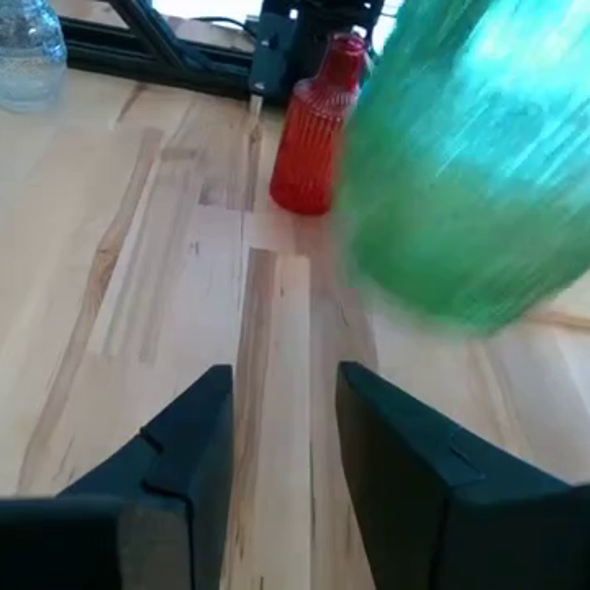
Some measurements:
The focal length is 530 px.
Prompt: Find the gripper-frame vertical offset from the pointing axis to the red bottle seen at 326,92. Measure in mm. Positive means down.
Response: -59

Prompt: Tell me the along-axis distance from the gripper's tips to the red bottle seen at 326,92. Measure in mm.
Response: 306

Prompt: left or right of the jaws: the red bottle seen at 326,92
Response: right

